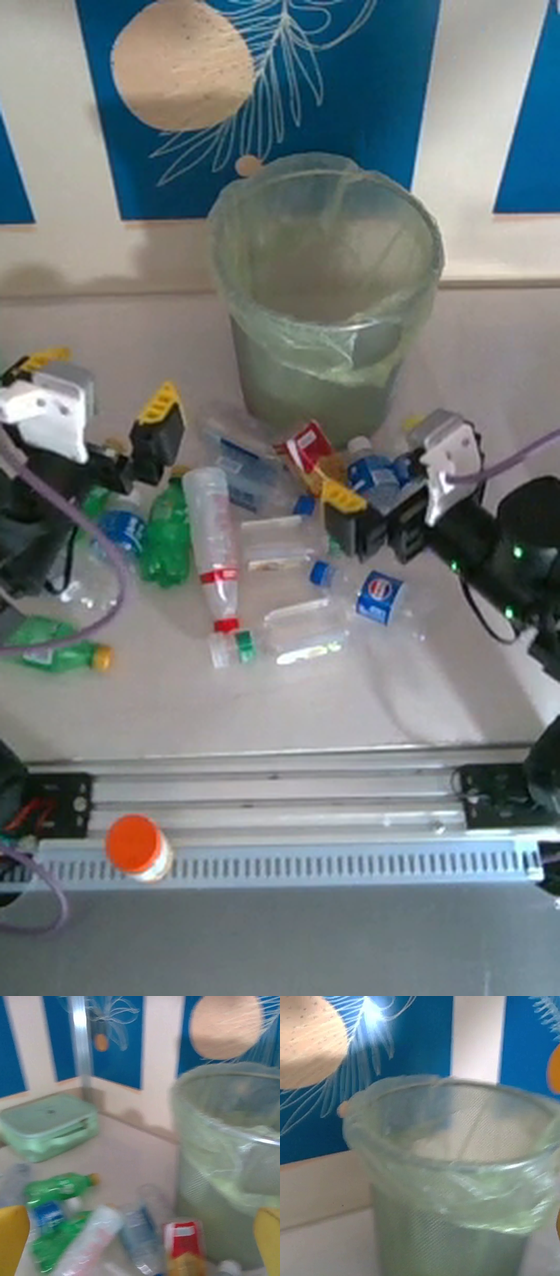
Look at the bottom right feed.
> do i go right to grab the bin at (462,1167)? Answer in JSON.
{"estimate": true}
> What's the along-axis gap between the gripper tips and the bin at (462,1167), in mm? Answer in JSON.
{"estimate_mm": 184}
